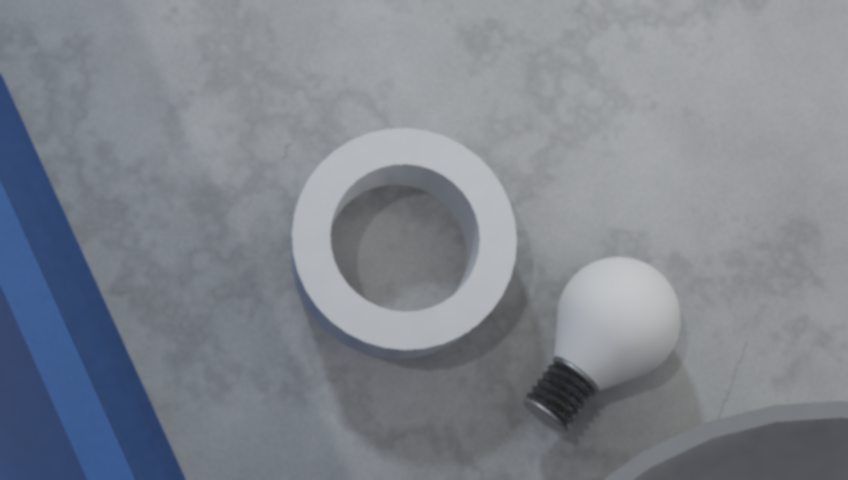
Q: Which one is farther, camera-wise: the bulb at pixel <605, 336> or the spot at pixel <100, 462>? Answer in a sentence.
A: The bulb at pixel <605, 336> is the farther one.
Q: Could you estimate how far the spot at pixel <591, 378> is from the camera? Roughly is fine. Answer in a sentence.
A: I'd estimate 277 millimetres.
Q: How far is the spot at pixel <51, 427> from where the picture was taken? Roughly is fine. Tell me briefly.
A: 277 millimetres or so.
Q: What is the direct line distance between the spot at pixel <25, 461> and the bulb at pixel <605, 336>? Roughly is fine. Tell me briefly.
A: Best guess: 125 millimetres.
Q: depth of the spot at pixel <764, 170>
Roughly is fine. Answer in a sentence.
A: I'd estimate 311 millimetres.
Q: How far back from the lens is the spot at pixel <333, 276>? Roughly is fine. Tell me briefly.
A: Somewhere near 274 millimetres.
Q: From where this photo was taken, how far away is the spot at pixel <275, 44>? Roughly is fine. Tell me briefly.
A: Approximately 302 millimetres.
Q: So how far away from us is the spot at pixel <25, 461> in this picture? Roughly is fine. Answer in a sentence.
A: I'd estimate 275 millimetres.
